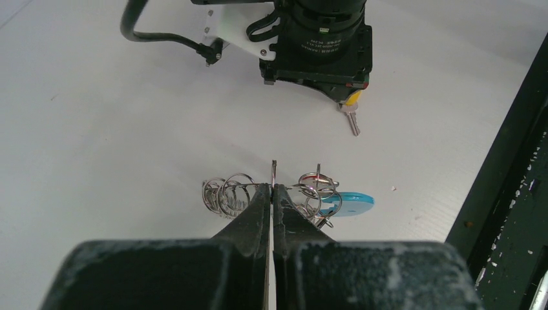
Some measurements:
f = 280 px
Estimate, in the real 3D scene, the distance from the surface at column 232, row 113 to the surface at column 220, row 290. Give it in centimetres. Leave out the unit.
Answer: 33.8
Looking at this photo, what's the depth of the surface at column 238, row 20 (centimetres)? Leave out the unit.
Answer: 24.1
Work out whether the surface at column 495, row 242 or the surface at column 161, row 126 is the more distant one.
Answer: surface at column 161, row 126
